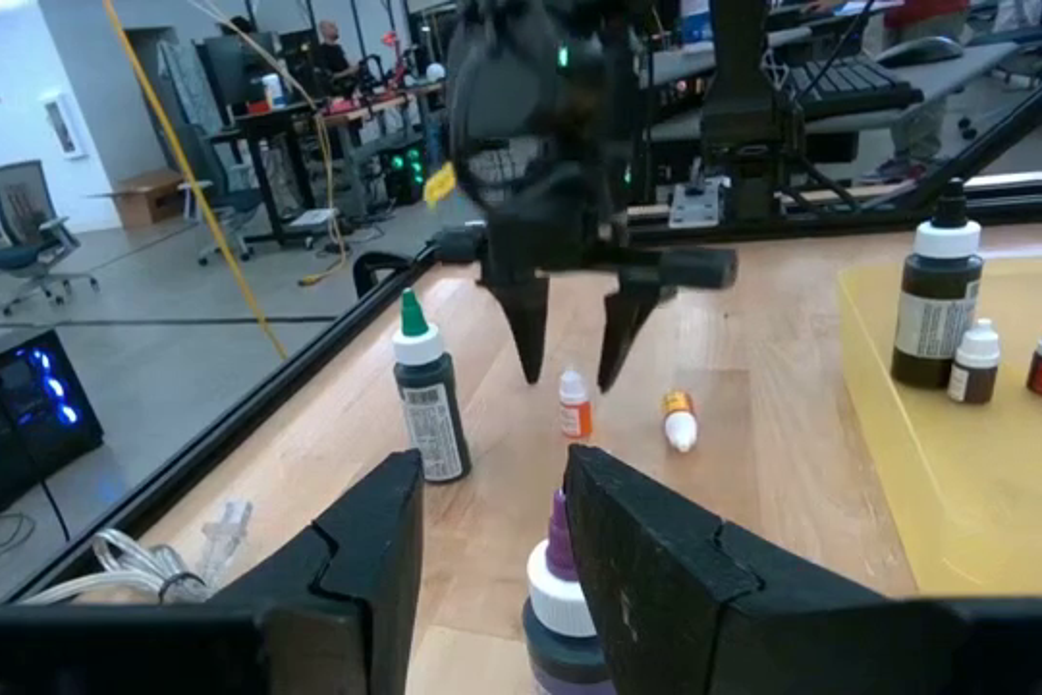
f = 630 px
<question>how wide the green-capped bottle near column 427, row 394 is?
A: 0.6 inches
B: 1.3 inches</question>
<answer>B</answer>
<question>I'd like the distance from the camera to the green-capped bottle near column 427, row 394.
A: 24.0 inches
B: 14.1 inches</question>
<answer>B</answer>
